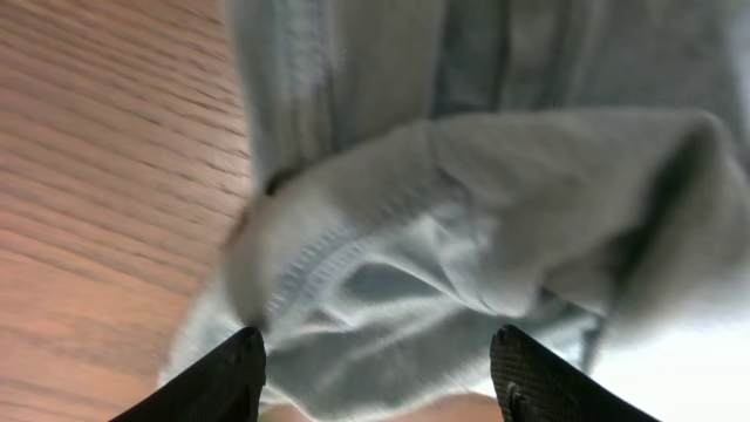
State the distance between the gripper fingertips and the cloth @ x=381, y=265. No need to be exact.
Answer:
2 cm
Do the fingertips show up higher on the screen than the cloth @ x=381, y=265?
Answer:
no
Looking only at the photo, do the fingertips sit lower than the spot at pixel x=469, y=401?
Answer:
no
